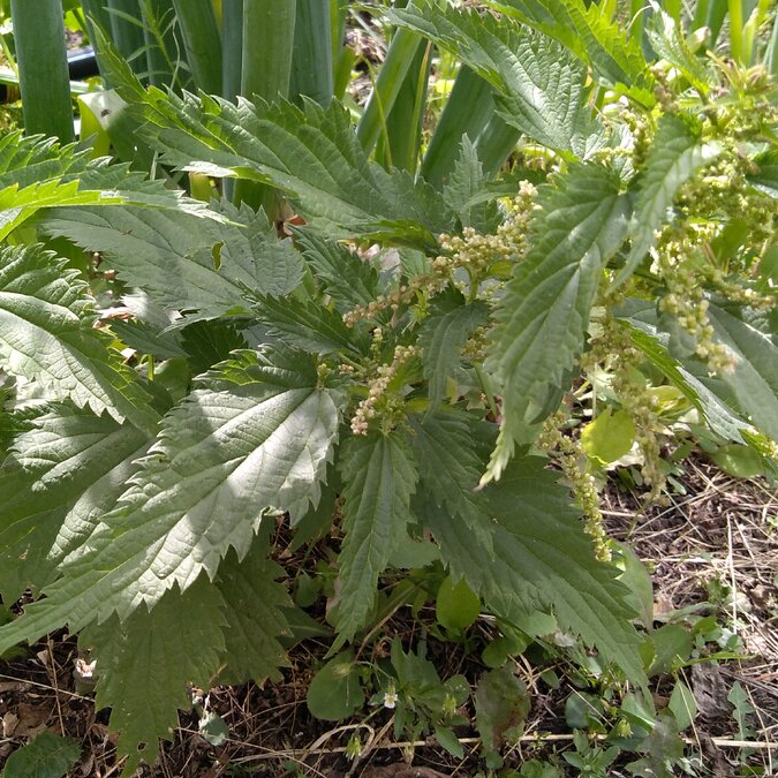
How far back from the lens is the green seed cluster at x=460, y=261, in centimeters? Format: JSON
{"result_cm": 41.2}
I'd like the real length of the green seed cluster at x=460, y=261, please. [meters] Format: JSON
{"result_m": 0.072}
